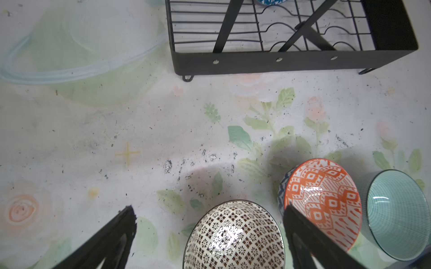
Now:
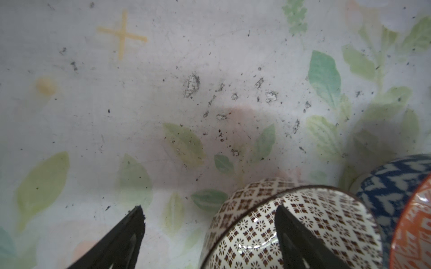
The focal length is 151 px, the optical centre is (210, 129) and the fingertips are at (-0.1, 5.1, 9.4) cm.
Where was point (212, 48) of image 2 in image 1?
[173, 144]
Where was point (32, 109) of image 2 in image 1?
[86, 206]
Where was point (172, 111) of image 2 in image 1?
[160, 183]
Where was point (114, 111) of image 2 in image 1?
[129, 194]
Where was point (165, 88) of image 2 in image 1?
[154, 172]
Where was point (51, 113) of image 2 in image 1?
[96, 205]
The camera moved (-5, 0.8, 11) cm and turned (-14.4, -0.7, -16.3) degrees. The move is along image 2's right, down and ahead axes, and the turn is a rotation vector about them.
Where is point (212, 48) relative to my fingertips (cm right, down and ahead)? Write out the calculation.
Same point in image 1: (173, 144)
Lens distortion: small, but non-square pixels can throw off triangulation
Depth by eye: about 12.1 cm
Right of the camera: about 0.1 cm
Down from the camera: about -6.0 cm
Offset = (right, down, depth) - fingertips = (0.1, -6.0, 12.1) - (-0.1, 5.1, 9.4) = (0.2, -11.1, 2.7) cm
Between the fingers? no
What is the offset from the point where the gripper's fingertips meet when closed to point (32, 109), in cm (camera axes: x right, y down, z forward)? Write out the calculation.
Same point in image 1: (86, 206)
Lens distortion: small
Without the rotation = (86, 206) rotated by (14.4, 0.7, 16.3) degrees = (86, 129)
Shift in x = 86 - 32 = 54 px
Pixels from centre = 86 - 210 = -124 px
Depth = (focal length * move right - pixels from centre * move ahead) / shift = (151 * (-5) - (-124) * 11) / 54 = (-755 - (-1364)) / 54 = 609 / 54 = 11.3 cm
Right of the camera = (x - centre x) * depth / focal length = (32 - 210) * 11.3 / 151 = -13.3 cm
Down from the camera = (y - centre y) * depth / focal length = (109 - 129) * 11.3 / 151 = -1.5 cm
Offset = (right, down, depth) - fingertips = (-13.3, -1.5, 11.3) - (-0.1, 5.1, 9.4) = (-13.2, -6.6, 1.9) cm
Between the fingers? no
